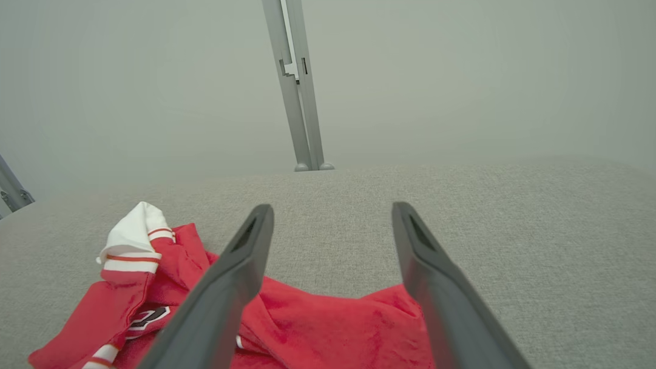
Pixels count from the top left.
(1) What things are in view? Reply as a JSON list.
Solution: ["garment", "gripper fingers", "metal frame posts", "textured surface", "plain wall"]
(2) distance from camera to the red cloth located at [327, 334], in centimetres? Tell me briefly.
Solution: Depth: 20.0 cm.
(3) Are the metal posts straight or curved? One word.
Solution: Straight
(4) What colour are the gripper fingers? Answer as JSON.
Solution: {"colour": "grey"}
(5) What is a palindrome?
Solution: A palindrome is a word or phrase that reads the same forwards and backwards.
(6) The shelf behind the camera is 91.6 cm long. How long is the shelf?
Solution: The shelf is 91.6 cm long.
